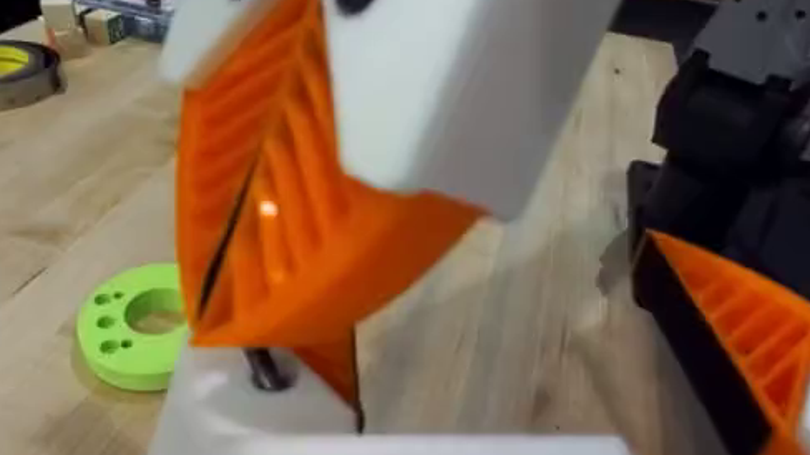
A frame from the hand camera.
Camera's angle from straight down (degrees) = 53°
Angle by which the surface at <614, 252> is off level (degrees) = 0°
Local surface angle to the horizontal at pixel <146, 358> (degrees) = 5°
